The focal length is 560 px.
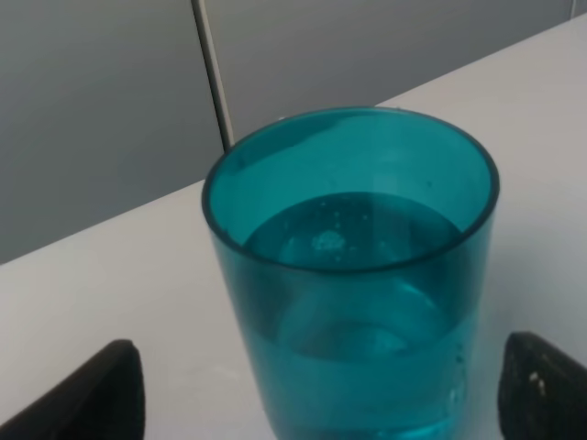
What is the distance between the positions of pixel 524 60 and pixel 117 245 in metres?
0.298

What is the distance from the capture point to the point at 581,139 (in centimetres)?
30.5

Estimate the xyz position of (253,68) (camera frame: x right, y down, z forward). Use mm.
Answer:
(-31, -117, 441)

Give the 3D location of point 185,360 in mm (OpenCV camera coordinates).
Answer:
(-40, 53, 208)

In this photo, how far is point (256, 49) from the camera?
1.415ft

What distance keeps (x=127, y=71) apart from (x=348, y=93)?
0.192m

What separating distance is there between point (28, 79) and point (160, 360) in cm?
24.9

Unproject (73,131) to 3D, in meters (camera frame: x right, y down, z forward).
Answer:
(-0.156, -0.061, 0.402)

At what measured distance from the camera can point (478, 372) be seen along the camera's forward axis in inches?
7.69

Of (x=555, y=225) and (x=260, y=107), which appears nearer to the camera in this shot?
(x=555, y=225)

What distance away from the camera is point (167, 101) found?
427mm

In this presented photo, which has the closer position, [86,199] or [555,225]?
[555,225]

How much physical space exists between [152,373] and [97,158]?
25.5 centimetres

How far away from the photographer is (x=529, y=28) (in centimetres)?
53.4

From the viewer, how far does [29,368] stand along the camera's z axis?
0.699 feet

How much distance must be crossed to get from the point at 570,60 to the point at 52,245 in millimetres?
347

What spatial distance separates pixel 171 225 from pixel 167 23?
0.595 feet

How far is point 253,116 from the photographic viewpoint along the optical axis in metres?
0.467

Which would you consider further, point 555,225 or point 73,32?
point 73,32

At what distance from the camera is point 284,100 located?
1.542ft

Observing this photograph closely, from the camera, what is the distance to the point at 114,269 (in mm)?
254
